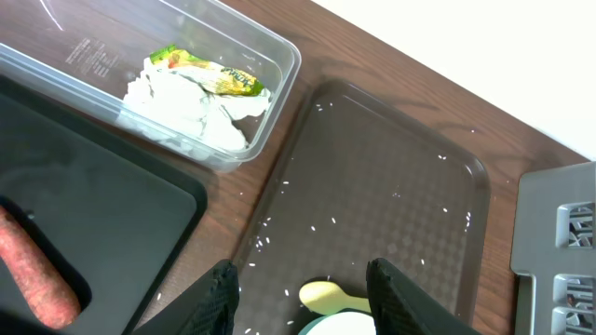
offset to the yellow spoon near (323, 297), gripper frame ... right by 1.0 inches; down by 7.9 inches; forward by 6.5 inches
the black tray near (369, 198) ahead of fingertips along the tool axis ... 10.1 inches
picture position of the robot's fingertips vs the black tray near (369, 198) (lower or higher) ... lower
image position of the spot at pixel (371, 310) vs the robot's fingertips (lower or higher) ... lower
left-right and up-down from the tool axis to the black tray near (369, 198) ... right by 3.4 inches; down by 5.2 inches
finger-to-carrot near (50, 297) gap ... 10.1 inches
